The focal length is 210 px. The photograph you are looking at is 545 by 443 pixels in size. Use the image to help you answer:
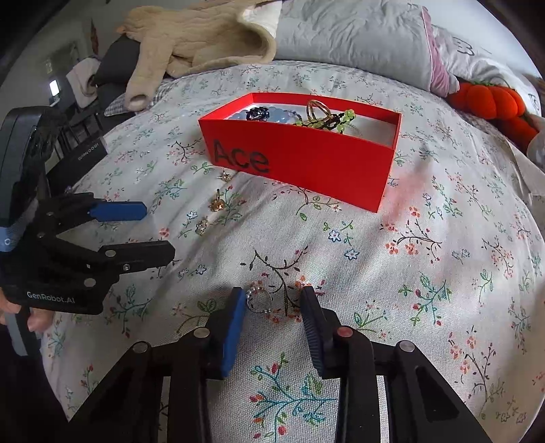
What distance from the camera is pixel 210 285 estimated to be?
4.89 inches

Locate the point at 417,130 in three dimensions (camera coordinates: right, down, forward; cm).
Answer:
(25.9, -19.7, 27.4)

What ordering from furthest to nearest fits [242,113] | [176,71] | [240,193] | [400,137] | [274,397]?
1. [176,71]
2. [400,137]
3. [242,113]
4. [240,193]
5. [274,397]

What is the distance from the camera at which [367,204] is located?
0.490 feet

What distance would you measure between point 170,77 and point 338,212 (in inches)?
42.26

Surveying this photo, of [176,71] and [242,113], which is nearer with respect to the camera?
[242,113]

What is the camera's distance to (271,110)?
0.642ft

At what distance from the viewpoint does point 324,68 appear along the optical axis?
1.255 feet

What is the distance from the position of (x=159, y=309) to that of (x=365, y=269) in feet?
0.452

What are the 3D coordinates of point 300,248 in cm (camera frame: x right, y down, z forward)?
(1.8, 0.6, 14.0)

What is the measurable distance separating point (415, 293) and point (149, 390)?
0.496 feet

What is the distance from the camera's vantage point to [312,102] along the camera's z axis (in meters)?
0.161

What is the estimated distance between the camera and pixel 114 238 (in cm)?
16.0

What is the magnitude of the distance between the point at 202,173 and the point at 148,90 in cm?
75.6

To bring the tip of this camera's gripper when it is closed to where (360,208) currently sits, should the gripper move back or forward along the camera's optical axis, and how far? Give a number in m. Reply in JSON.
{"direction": "forward", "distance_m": 0.026}

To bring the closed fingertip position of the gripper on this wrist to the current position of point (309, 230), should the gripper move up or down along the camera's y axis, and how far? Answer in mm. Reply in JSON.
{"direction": "up", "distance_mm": 43}

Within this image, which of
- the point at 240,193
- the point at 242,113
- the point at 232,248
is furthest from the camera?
the point at 242,113

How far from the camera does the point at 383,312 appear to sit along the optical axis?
109 millimetres

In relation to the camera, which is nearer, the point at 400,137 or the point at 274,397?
the point at 274,397

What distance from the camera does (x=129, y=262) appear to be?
10.3 centimetres

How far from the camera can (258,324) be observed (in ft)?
0.358

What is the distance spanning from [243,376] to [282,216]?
111 mm

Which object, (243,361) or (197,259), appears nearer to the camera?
(243,361)

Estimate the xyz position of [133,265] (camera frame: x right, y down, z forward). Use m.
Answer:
(-0.085, 0.016, 0.106)

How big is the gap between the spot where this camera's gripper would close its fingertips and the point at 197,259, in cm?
6.1

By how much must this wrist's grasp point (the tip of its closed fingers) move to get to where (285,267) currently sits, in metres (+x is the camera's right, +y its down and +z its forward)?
(0.007, -0.019, 0.002)

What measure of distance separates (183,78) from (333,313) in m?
0.849
